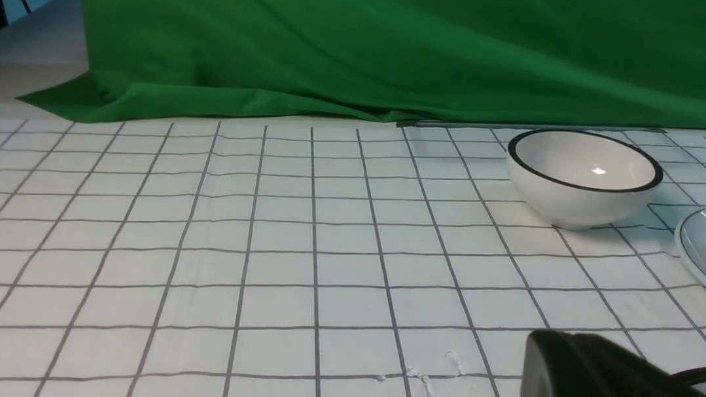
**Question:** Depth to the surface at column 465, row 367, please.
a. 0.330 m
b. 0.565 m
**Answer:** a. 0.330 m

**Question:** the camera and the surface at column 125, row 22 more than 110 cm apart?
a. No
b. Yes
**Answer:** a. No

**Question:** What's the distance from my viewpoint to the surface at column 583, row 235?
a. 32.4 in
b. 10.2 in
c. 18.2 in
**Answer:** c. 18.2 in

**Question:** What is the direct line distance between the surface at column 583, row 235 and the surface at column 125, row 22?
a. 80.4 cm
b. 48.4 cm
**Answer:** b. 48.4 cm

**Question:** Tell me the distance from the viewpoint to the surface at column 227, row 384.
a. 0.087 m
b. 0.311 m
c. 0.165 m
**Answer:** b. 0.311 m

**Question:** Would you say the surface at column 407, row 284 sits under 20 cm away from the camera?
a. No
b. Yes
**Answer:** a. No

